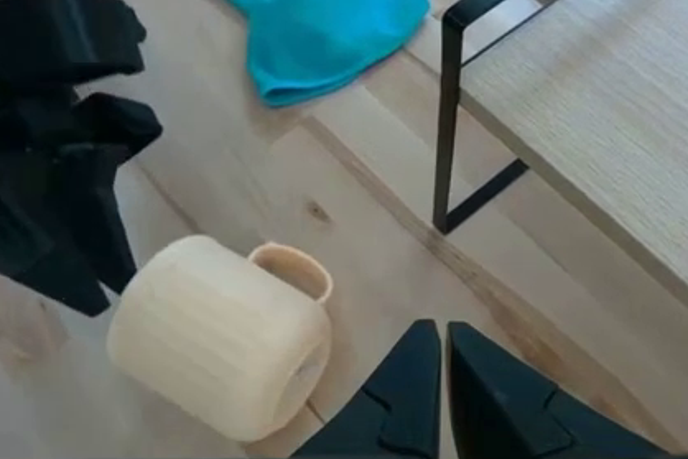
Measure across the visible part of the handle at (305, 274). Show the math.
Actual span ~ 5.0 cm
Edge pixels: (261, 247), (331, 290)
Span in pixels = sqrt((331 - 261)**2 + (290 - 247)**2) = 82 px
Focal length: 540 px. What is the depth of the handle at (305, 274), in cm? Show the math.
Distance = focal length * actual span / span in pixels = 540 * 5.0 / 82 = 32.9 cm
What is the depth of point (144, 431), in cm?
31.6
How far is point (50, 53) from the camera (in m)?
0.219
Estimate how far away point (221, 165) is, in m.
0.389
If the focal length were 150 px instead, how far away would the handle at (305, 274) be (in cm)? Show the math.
Distance = focal length * actual span / span in pixels = 150 * 5.0 / 82 = 9.1 cm
